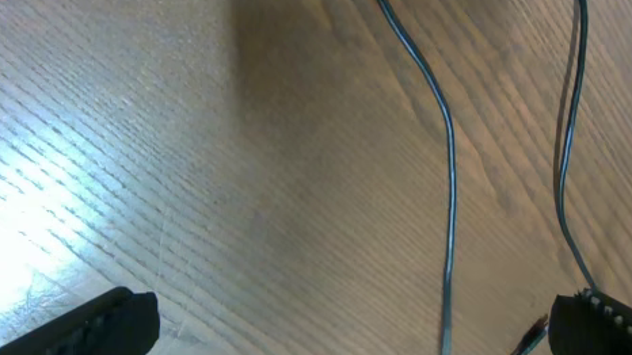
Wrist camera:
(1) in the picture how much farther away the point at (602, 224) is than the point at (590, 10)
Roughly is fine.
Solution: 2in
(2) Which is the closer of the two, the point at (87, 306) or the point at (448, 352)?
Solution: The point at (87, 306)
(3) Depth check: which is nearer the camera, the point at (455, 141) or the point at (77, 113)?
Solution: The point at (77, 113)
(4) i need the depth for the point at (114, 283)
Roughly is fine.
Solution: 10in
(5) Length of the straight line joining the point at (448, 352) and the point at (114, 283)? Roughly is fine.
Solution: 9in
